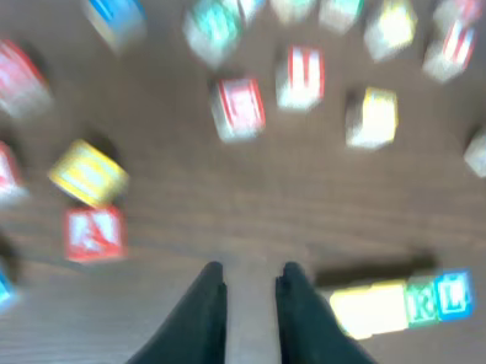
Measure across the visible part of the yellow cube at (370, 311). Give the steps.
Real size ≈ 3.1 cm
Endpoints: (366, 287), (375, 333)
Size in the image = sqrt((375 - 366)^2 + (333 - 287)^2) = 47 px
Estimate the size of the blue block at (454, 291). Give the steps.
Real size ≈ 3.4 cm
Endpoints: (451, 272), (458, 318)
Size in the image = sqrt((458 - 451)^2 + (318 - 272)^2) = 47 px
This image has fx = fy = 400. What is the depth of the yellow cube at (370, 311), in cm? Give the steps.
Depth = focal length * real size / size in the image = 400 * 3.1 / 47 = 26.4 cm
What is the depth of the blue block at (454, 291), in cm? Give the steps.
Depth = focal length * real size / size in the image = 400 * 3.4 / 47 = 28.9 cm
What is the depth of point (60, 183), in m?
0.244
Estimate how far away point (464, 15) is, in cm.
40.9
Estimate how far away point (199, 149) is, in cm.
30.8
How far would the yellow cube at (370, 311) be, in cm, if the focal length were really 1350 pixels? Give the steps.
Depth = focal length * real size / size in the image = 1350 * 3.1 / 47 = 89.0 cm
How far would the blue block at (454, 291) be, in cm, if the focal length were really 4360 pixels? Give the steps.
Depth = focal length * real size / size in the image = 4360 * 3.4 / 47 = 315.4 cm
